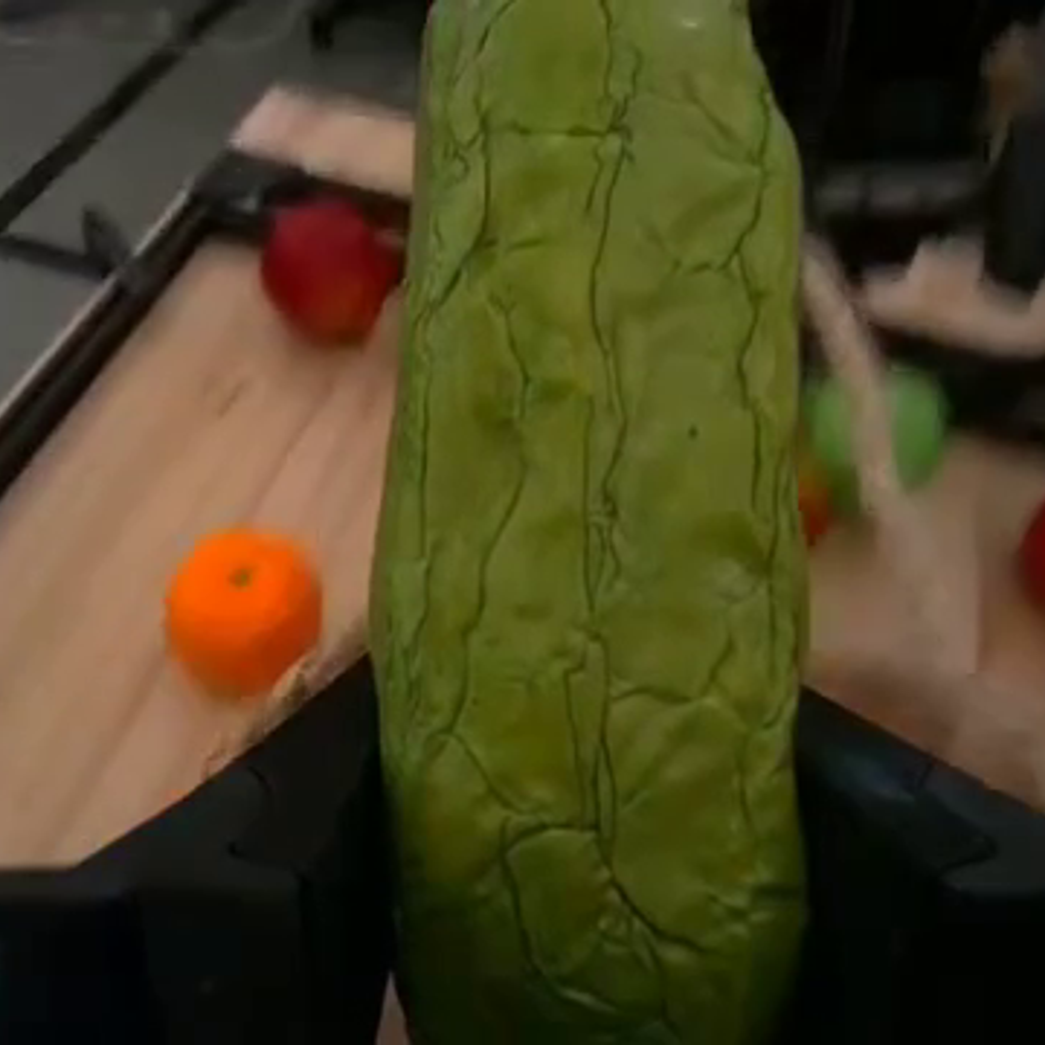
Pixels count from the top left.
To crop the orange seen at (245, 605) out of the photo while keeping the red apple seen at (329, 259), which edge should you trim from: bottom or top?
bottom
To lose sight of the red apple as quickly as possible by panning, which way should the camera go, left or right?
right
